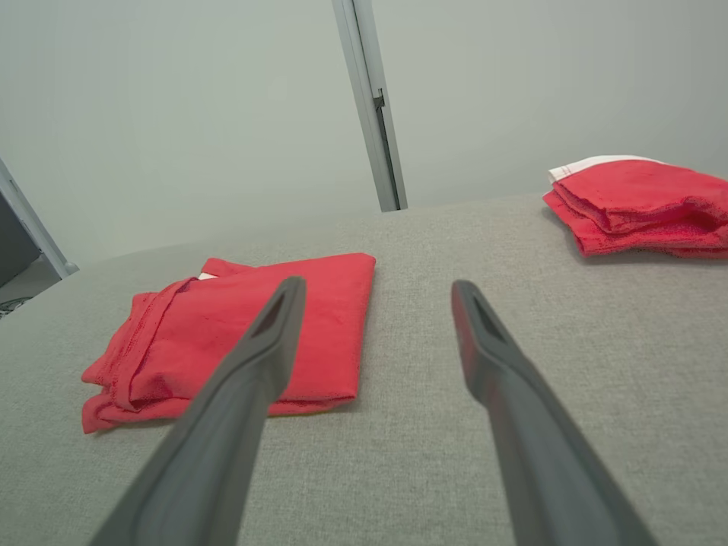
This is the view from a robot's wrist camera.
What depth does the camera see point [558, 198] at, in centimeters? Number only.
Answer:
38.6
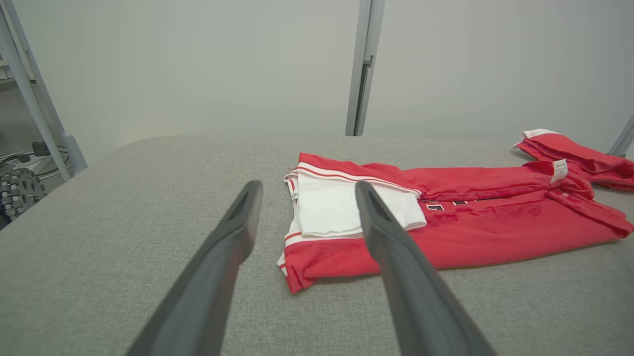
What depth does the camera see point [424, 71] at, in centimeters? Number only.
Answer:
78.3
